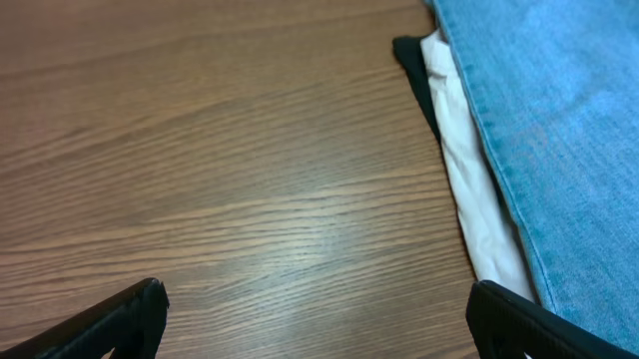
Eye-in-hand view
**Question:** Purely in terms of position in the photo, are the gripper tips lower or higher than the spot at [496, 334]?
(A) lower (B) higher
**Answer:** B

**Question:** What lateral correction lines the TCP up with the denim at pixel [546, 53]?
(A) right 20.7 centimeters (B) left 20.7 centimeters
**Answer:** A

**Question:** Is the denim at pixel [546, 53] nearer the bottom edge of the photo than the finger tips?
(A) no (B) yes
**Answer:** A

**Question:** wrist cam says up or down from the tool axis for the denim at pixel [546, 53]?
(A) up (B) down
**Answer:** A

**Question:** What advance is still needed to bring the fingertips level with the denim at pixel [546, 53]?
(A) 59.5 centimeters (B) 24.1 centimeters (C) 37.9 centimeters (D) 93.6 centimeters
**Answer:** B

